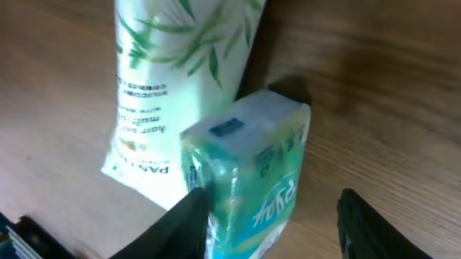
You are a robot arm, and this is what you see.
In image terms, to be aligned with the gripper, the tube must travel to the right.
The side of the image the tube must move toward to reach the pack is the right.
The way the tube must go, vertically in the frame, to land at the pack is down.
